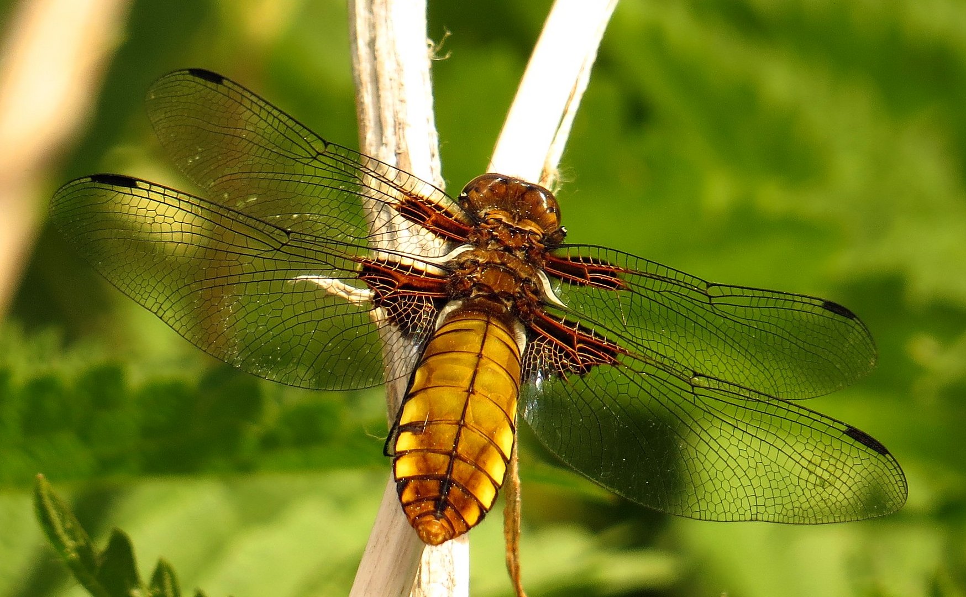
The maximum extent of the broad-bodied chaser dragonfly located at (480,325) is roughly 7.1 centimetres.
